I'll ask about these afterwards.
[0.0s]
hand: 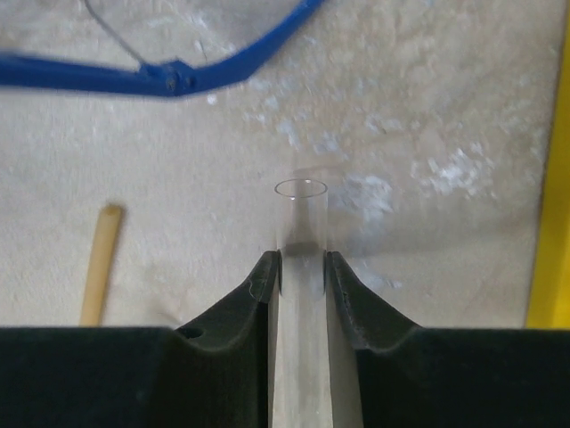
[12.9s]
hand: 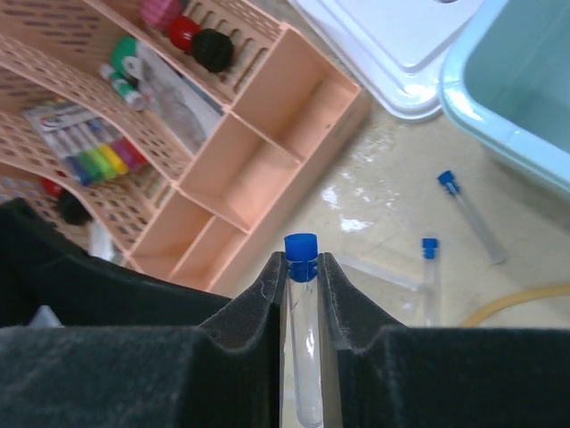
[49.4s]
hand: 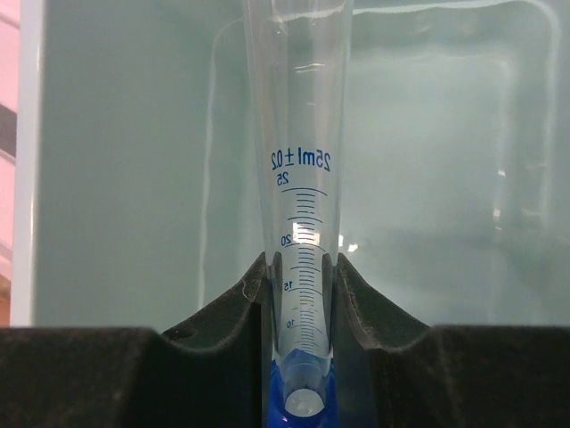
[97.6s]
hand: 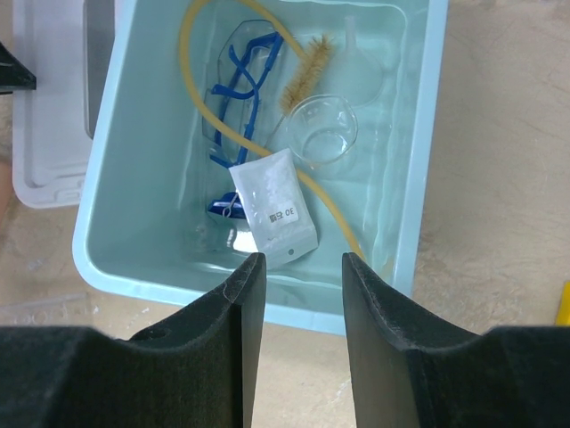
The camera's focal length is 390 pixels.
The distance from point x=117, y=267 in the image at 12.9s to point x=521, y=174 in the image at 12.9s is 298 mm.
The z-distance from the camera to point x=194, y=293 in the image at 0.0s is 168 mm.
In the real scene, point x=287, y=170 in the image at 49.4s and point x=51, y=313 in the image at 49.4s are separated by 99 mm, point to point.
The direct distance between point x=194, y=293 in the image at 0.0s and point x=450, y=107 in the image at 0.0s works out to 124 mm.
